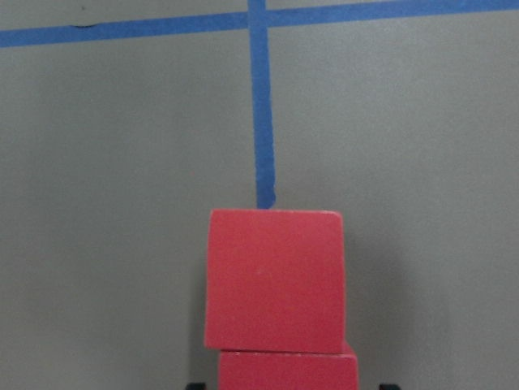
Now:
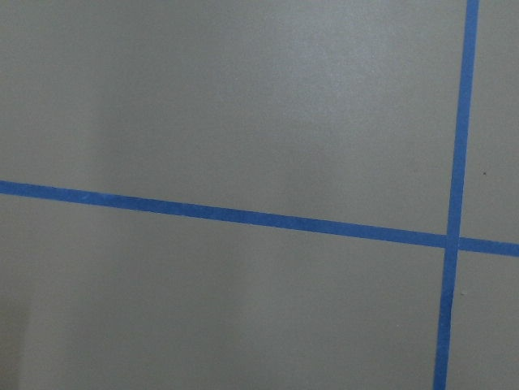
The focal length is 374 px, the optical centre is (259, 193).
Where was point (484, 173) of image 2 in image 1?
out of view
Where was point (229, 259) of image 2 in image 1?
out of view
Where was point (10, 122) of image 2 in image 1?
out of view
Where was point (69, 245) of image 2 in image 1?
[456, 75]
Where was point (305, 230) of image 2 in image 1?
out of view
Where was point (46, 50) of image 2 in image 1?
out of view
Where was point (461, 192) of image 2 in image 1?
out of view
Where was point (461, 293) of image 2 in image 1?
out of view
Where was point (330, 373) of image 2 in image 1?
out of view
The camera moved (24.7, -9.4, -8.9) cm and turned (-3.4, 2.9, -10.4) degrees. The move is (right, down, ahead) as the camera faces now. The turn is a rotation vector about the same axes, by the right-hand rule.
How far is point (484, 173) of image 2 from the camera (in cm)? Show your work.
In image 1: out of view, so can't triangulate
Depth by eye ≈ 29.7 cm
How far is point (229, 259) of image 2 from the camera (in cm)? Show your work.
In image 1: out of view, so can't triangulate
Depth by eye ≈ 28.6 cm
